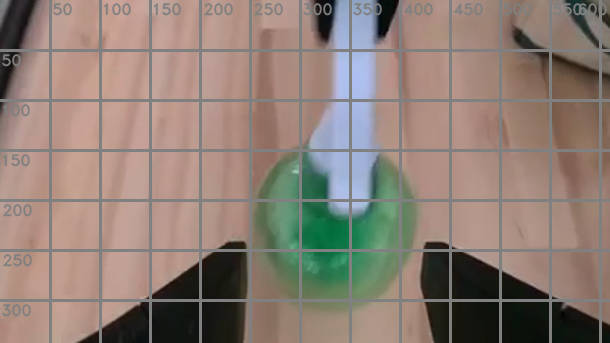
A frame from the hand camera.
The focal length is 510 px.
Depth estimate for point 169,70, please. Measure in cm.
Around 50.6 centimetres.
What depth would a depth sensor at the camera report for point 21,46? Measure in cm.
I'd estimate 52.4 centimetres.
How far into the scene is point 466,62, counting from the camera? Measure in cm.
It's about 50.8 centimetres away.
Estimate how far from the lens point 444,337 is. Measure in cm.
Close to 9.4 centimetres.
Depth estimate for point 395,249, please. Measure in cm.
It's 24.6 centimetres away.
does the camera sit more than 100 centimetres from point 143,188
no
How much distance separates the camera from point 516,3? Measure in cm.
About 54.3 centimetres from the camera.
